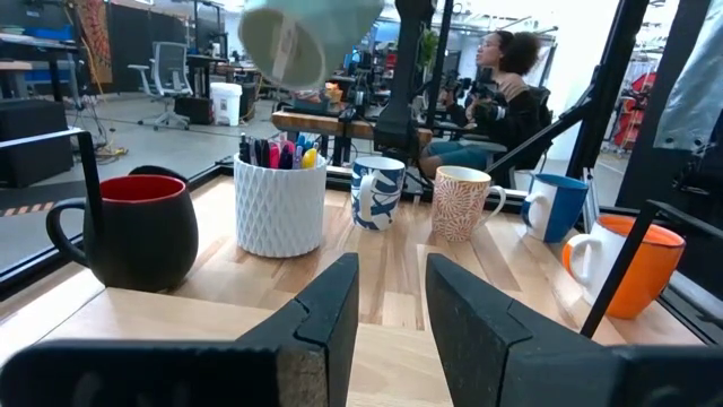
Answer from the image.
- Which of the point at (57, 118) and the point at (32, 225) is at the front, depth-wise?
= point at (32, 225)
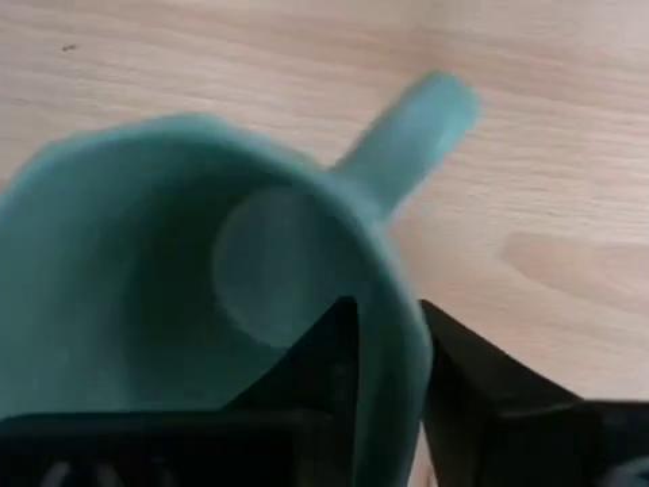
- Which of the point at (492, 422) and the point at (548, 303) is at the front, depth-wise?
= point at (492, 422)
